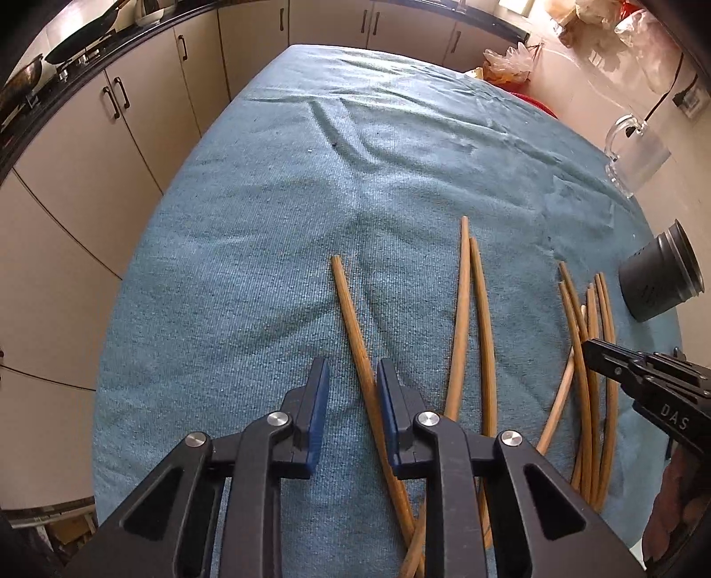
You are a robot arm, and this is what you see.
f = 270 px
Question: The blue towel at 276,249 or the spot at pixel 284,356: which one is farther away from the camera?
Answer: the blue towel at 276,249

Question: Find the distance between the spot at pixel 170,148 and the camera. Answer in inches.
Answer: 31.8 in

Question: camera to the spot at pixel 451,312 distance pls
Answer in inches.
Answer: 5.8 in

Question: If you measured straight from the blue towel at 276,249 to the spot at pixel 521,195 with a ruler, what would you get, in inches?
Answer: 8.4 in

